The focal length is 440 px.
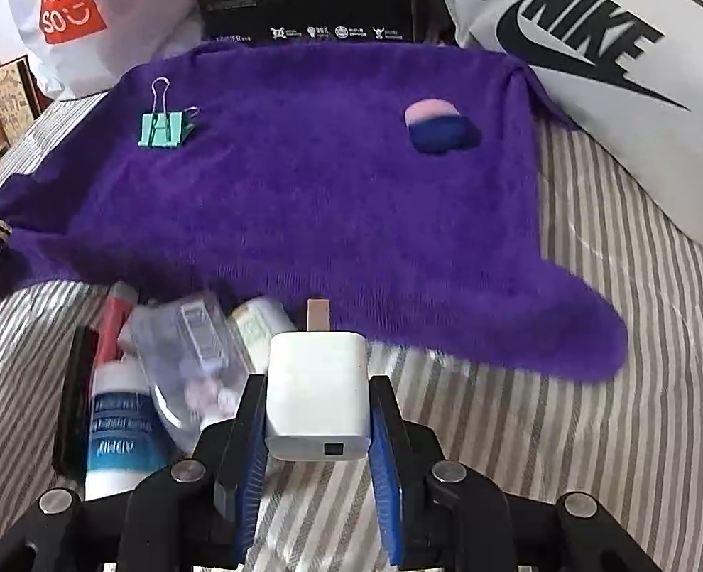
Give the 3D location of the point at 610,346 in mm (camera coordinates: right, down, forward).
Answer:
(110, 26, 161)

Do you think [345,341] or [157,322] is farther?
[157,322]

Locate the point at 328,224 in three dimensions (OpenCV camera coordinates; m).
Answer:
(-0.012, -0.033, 0.230)

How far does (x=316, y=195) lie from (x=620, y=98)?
7.35 inches

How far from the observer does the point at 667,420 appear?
15.2cm

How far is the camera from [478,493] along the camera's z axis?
0.069 meters

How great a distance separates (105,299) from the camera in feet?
0.746

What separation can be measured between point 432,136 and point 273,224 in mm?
106

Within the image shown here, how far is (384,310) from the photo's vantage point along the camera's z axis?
0.170 m

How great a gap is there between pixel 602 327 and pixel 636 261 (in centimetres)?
7.2

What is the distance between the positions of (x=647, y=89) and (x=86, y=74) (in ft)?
1.589

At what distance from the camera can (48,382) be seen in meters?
0.198

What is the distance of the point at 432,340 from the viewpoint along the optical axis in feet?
0.582

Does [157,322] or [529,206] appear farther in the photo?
[529,206]

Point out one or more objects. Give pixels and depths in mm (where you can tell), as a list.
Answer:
- clear pill jar (187, 362)
- teal binder clip (164, 127): 290 mm
- white charger plug (318, 398): 105 mm
- white-and-blue bottle (120, 425): 147 mm
- pink-and-blue eraser (437, 127): 242 mm
- Nike bag (664, 29)

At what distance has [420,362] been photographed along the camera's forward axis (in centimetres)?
18.5

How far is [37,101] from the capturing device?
0.612 metres

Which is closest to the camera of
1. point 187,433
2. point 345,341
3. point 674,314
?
point 345,341
